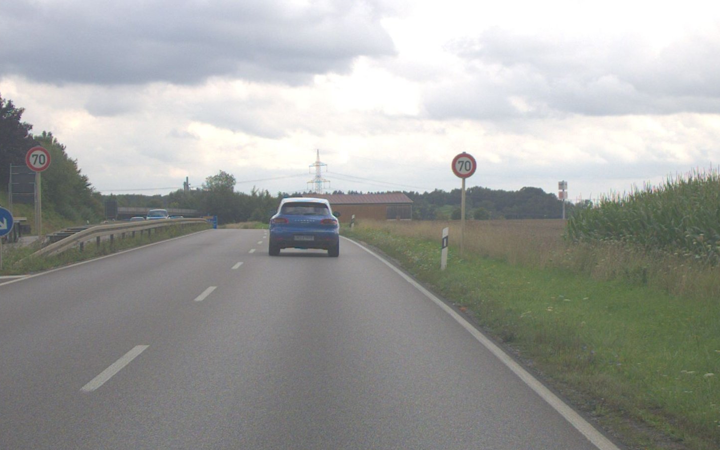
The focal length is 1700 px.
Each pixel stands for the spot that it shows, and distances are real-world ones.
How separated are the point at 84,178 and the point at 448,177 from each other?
8788 millimetres

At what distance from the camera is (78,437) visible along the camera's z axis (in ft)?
35.6

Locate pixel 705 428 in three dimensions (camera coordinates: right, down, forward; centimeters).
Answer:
(234, 137, 1152)

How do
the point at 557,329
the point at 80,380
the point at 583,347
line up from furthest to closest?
the point at 557,329 > the point at 583,347 > the point at 80,380

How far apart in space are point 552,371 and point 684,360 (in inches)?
48.1

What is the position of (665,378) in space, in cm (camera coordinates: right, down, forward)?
(258, 129, 1438)

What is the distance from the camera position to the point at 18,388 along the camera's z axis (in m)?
13.7

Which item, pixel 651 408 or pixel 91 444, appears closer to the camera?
pixel 91 444

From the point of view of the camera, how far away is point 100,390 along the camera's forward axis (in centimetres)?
1346

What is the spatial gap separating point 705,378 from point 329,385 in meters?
3.18

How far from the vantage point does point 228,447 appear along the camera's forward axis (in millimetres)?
10557

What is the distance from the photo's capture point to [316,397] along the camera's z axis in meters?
13.3

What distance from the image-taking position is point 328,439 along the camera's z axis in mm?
10899

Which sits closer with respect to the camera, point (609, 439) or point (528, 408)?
point (609, 439)

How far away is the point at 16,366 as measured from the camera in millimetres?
15369

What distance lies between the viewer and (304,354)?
16811mm

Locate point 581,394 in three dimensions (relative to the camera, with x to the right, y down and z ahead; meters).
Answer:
(1.80, 1.37, 13.88)

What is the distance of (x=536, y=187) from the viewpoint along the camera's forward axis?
41.3 meters

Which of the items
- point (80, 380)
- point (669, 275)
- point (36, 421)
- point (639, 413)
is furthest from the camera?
point (669, 275)

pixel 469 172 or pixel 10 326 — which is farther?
pixel 469 172

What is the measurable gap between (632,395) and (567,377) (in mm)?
1741

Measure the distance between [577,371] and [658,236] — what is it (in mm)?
18891

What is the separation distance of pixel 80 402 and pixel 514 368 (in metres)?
4.67
